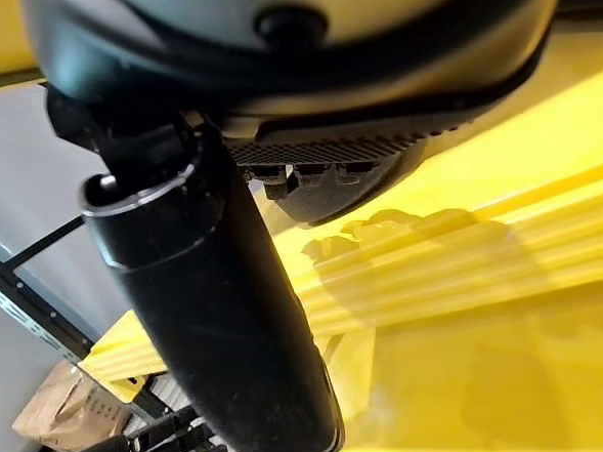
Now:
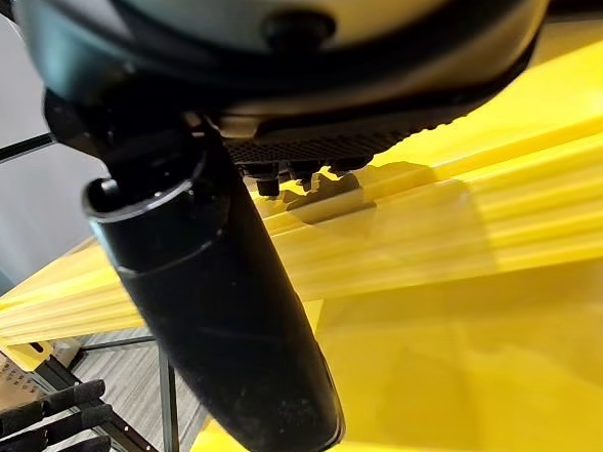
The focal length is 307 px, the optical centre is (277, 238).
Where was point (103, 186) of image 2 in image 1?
on the gripper
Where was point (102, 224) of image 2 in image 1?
on the gripper
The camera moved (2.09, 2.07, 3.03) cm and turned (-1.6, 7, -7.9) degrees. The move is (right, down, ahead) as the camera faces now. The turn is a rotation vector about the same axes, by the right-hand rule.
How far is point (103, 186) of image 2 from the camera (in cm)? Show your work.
In image 1: it moves with the camera, so can't triangulate
Depth ≈ 5.6 cm
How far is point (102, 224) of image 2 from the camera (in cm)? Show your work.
In image 1: it moves with the camera, so can't triangulate
Depth ≈ 5.3 cm
